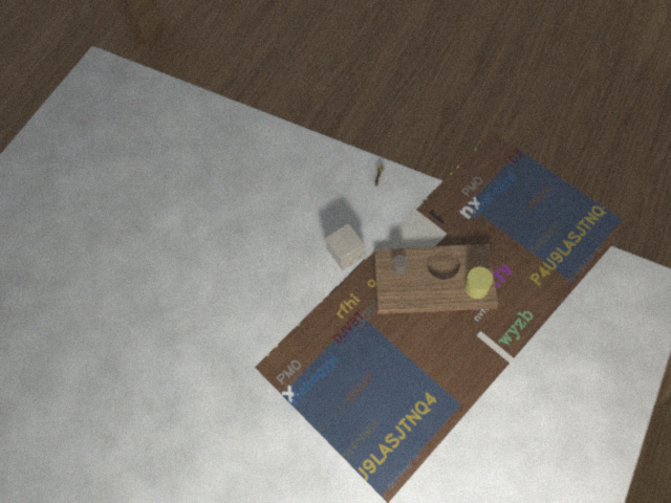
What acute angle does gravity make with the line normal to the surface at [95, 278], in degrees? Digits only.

0

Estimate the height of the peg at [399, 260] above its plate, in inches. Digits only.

1

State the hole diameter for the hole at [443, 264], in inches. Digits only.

2

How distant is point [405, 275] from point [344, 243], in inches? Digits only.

4

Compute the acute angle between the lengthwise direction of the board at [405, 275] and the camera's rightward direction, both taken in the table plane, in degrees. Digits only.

1

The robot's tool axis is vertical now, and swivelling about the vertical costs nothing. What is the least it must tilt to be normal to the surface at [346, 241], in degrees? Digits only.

0

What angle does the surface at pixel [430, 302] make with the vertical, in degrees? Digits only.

88

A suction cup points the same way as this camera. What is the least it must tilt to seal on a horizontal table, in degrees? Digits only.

25

